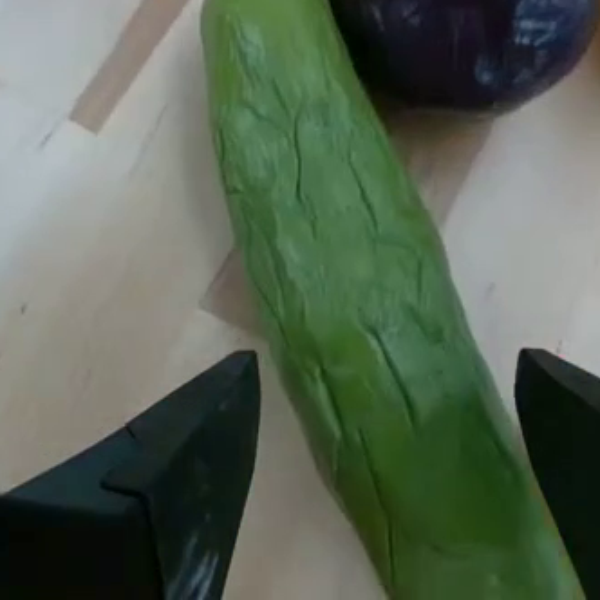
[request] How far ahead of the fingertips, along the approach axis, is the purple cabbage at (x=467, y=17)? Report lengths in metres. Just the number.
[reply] 0.041
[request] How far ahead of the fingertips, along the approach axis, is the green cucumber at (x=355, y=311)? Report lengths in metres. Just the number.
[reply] 0.010
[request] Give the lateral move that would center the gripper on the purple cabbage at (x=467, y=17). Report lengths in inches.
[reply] 0.7 to the right
